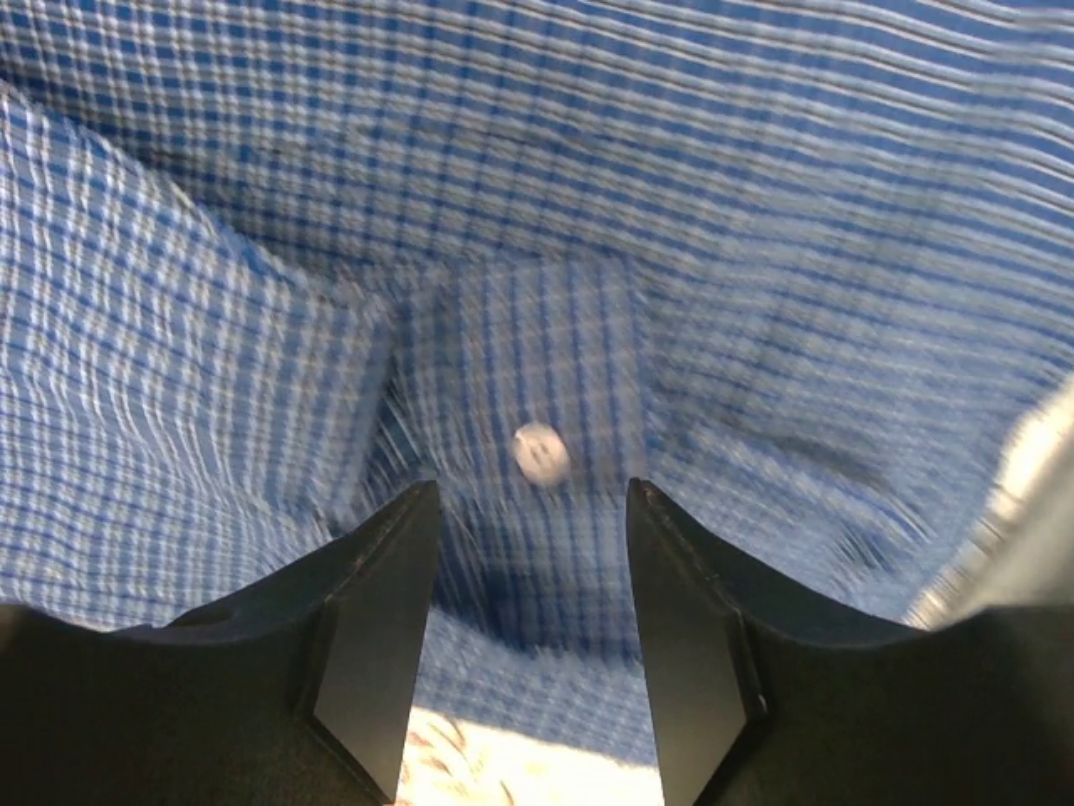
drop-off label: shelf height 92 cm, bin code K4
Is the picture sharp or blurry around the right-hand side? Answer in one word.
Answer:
Blurry
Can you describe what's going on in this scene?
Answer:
Two dark gripper fingers reach in from the bottom of the view over a rumpled piece of checked fabric. The cloth fills most of the picture, with folds and a small button near the middle. A pale surface shows at the bottom and on the right.
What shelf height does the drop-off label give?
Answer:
92 cm
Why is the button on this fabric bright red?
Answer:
It isn't red; it's whitish.
